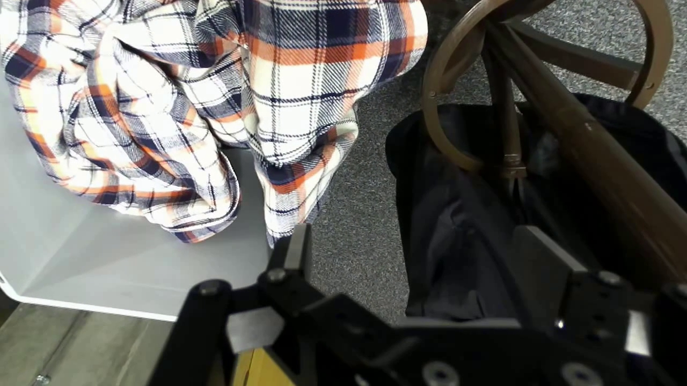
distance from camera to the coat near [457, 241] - 0.411 m
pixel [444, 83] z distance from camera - 0.511 m
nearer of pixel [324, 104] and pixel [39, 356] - Pixel [324, 104]
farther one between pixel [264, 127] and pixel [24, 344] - Pixel [24, 344]
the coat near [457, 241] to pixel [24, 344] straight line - 1.955 m
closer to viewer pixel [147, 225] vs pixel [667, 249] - Pixel [667, 249]
